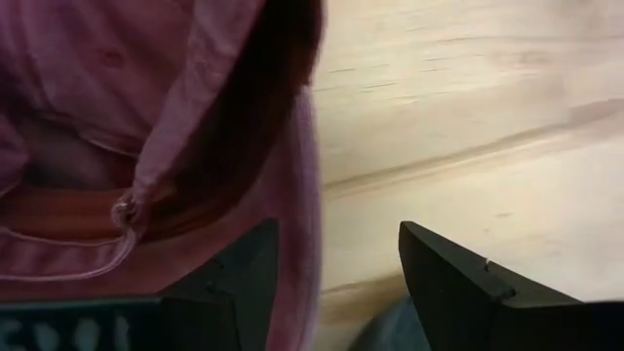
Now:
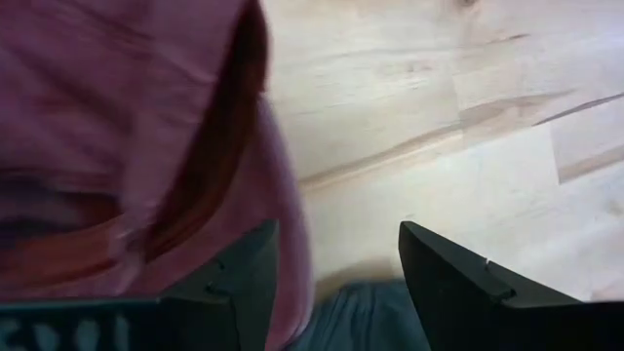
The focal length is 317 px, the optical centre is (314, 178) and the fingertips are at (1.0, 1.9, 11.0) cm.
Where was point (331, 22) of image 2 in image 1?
[452, 3]
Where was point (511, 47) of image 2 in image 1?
out of view
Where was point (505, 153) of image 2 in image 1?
[611, 158]
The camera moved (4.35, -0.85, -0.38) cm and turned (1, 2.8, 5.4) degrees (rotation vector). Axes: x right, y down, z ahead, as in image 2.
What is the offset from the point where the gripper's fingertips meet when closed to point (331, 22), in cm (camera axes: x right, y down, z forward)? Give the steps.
Same point in image 1: (452, 3)
Lens distortion: small
With the camera's turn undone = (452, 3) rotated by (-1, -2.8, -5.4) degrees = (417, 2)
Shift in x = 417 - 331 = 86 px
Pixels from centre = 417 - 314 = 103 px
Depth = (focal length * move right - pixels from centre * move ahead) / shift = (317 * 4.35 - 103 * (-0.38)) / 86 = (1378.95 - (-39.14)) / 86 = 1418.09 / 86 = 16.5 cm
Right of the camera = (x - centre x) * depth / focal length = (331 - 314) * 16.5 / 317 = 0.9 cm
Down from the camera = (y - centre y) * depth / focal length = (22 - 178) * 16.5 / 317 = -8.1 cm
Offset = (right, down, depth) - fingertips = (0.9, -8.1, 16.5) - (1.0, 1.9, 11.0) = (-0.1, -10.0, 5.5) cm
Is that point where the fingertips would close? no
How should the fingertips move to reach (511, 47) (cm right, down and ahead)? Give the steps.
Same point in image 1: out of view, so can't triangulate
Depth by eye ≈ 18.9 cm
Right of the camera ≈ 11.9 cm
Down from the camera ≈ -7.9 cm
Offset = (right, down, depth) - fingertips = (11.9, -7.9, 18.9) - (1.0, 1.9, 11.0) = (10.9, -9.8, 7.9) cm
Is that point where the fingertips would close? no
